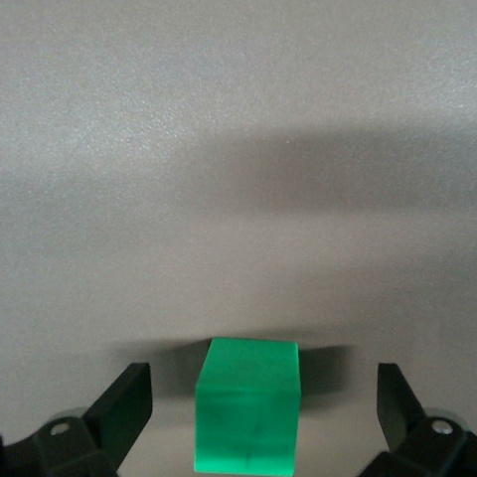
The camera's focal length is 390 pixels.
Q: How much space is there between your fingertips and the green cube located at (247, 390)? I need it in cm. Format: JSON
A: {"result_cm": 4.2}
